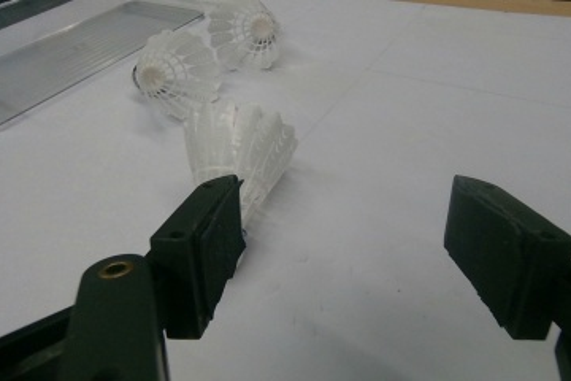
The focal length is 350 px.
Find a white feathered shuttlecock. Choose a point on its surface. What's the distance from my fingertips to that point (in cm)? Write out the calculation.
Where the fingertips would meet: pixel (343, 216), depth: about 11.2 cm
White feathered shuttlecock: pixel (241, 140), depth: about 16.4 cm
Ahead = object depth - fingertip depth = 16.4 - 11.2 = 5.2 cm
Right of the fingertips: about -4.4 cm
Down from the fingertips: about -3.3 cm
Straight-line distance = sqrt(ahead^2 + right^2 + down^2) = sqrt(5.2^2 + (-4.4)^2 + (-3.3)^2) = 7.6 cm
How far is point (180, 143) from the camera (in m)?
0.245
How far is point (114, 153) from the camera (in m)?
0.244
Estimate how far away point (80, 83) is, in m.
0.324
